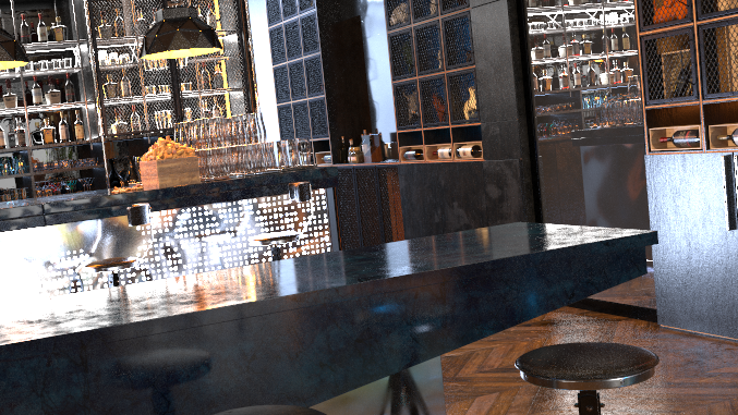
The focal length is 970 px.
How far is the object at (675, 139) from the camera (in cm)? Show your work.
Endpoints: (649, 139), (701, 136)
True size ≈ 30.0 cm
Size in the image = √((701 − 649)² + (139 − 136)²) = 52 px
Distance from the camera = focal length × true size ÷ size in the image = 970 × 30.0 ÷ 52 = 559.6 cm
